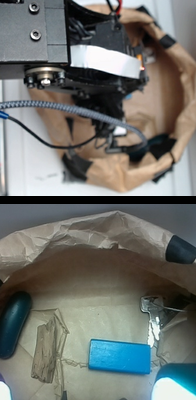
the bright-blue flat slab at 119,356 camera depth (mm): 195
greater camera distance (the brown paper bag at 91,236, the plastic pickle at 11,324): plastic pickle
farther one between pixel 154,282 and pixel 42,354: pixel 154,282
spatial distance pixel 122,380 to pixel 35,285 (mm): 139
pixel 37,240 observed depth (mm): 138
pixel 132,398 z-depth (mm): 194
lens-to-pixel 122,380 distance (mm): 199
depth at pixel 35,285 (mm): 208
